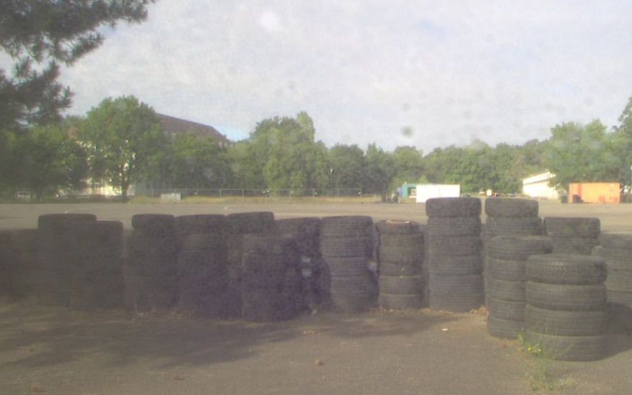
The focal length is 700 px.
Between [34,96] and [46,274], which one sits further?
[34,96]

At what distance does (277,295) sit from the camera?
7831mm

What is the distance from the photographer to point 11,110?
12.3 meters

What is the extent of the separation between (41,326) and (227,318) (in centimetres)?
200

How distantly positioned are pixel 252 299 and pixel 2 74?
25.8ft

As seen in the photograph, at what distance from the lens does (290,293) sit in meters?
7.95

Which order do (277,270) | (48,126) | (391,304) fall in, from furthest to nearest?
(48,126) → (391,304) → (277,270)

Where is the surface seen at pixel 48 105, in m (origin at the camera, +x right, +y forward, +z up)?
(-4.72, 12.64, 1.57)

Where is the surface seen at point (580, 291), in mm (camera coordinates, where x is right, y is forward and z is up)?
(2174, 5654, -741)

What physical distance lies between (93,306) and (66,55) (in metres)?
4.92

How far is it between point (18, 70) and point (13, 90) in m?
0.43

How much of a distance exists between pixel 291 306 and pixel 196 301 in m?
1.16

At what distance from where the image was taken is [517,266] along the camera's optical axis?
652 centimetres

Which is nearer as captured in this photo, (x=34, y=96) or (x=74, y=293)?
(x=74, y=293)

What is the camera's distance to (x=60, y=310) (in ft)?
29.3

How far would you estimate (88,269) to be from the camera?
29.4 feet

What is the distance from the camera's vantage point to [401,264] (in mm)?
8379

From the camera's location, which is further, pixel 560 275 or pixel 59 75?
pixel 59 75

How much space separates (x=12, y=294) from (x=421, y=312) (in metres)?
5.64

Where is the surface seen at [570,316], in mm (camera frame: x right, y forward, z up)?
(2082, 5631, -933)

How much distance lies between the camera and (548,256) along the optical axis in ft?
20.2

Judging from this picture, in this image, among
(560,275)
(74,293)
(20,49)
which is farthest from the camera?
(20,49)

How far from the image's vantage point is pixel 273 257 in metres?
7.83
